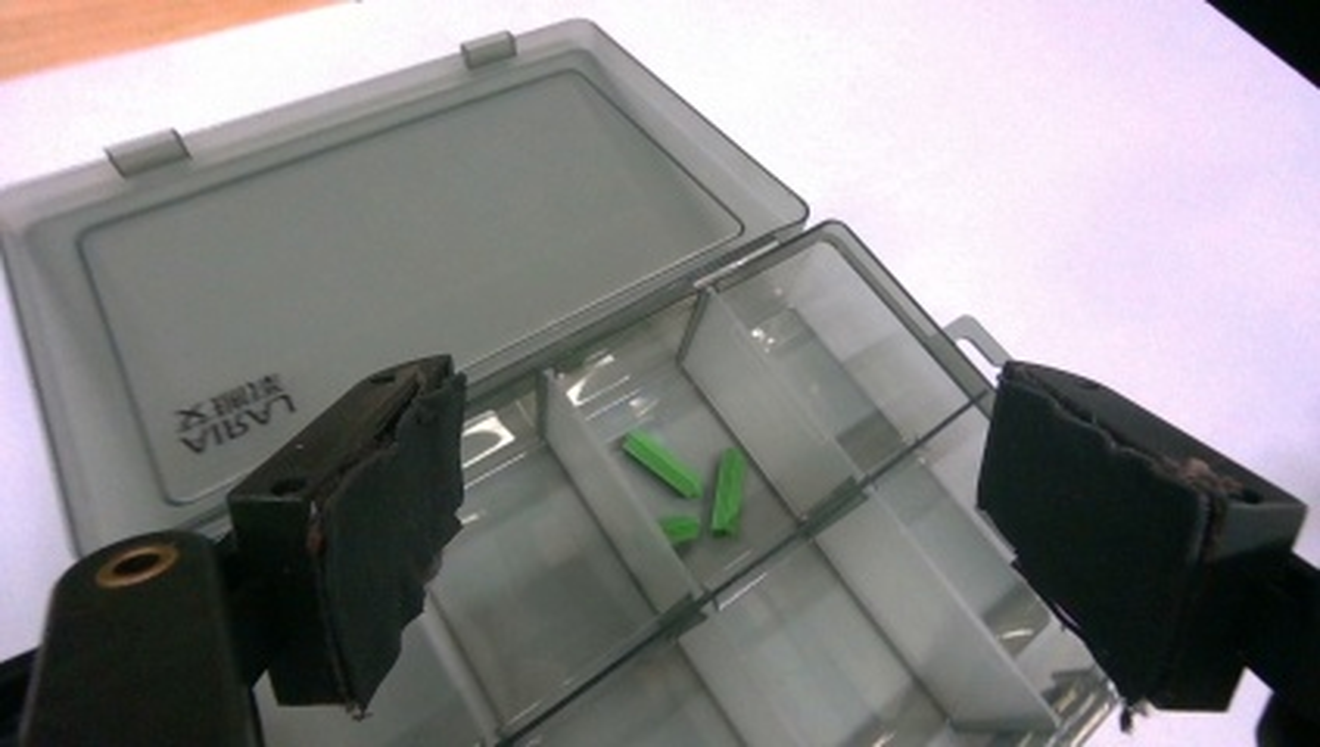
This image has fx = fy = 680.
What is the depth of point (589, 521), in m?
0.184
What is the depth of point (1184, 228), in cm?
27.9
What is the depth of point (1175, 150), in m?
0.301
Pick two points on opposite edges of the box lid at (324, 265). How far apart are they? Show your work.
Actual size ≈ 20.7 cm
Edges: (37, 384), (697, 113)
Apparent size = √((697 − 37)² + (384 − 113)²) = 713 px
